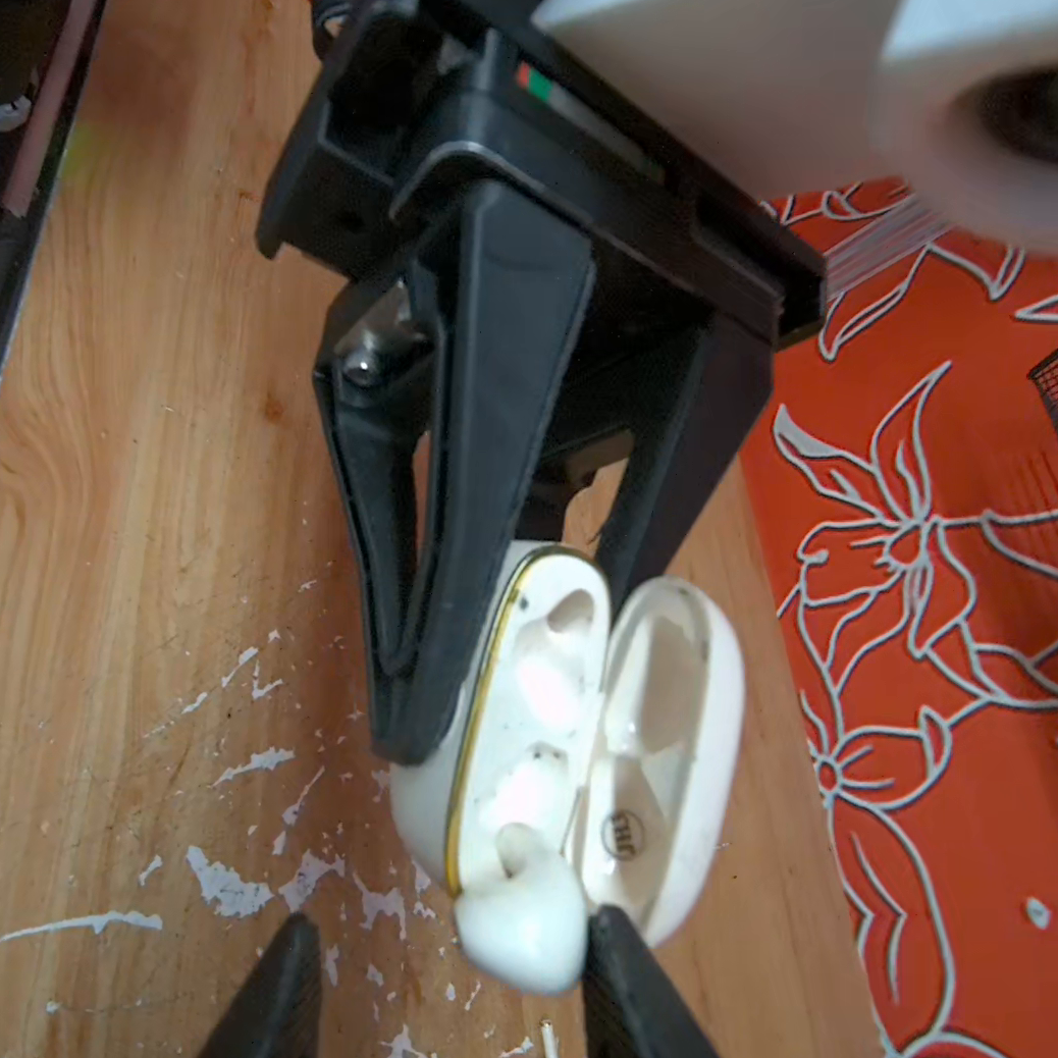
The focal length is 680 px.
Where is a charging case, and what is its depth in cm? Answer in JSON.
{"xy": [561, 809], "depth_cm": 9.8}
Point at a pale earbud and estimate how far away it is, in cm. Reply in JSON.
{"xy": [520, 919], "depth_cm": 8.7}
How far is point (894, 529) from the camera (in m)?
0.71
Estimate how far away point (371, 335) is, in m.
0.13
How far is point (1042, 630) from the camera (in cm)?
60.0
